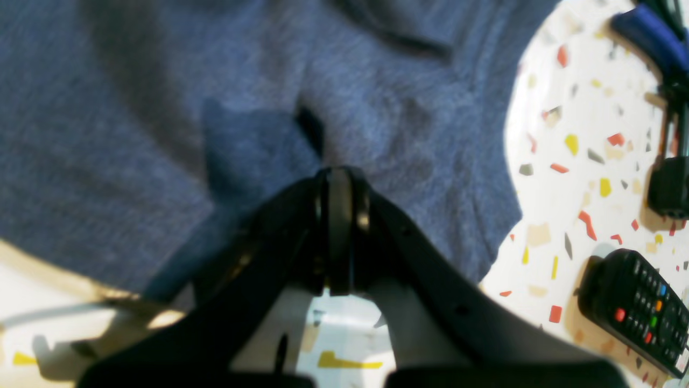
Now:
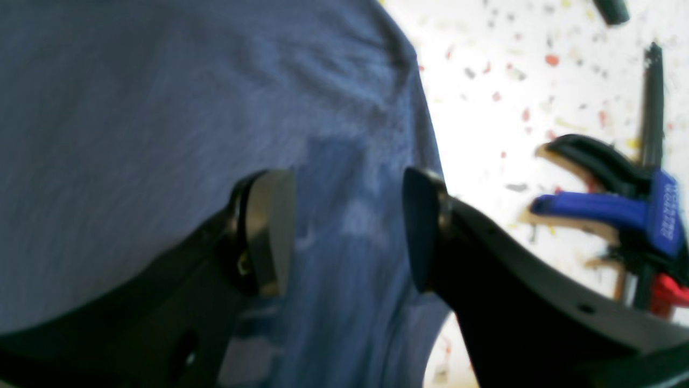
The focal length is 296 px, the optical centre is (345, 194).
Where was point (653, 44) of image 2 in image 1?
out of view
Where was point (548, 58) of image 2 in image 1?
out of view
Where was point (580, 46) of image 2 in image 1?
out of view
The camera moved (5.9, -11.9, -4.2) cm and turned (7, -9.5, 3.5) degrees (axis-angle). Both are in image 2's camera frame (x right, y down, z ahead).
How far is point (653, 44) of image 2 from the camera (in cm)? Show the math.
Same point in image 1: out of view, so can't triangulate
Estimated depth ≈ 26.9 cm
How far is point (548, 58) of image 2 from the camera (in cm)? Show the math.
Same point in image 1: out of view, so can't triangulate
Estimated depth ≈ 24.2 cm
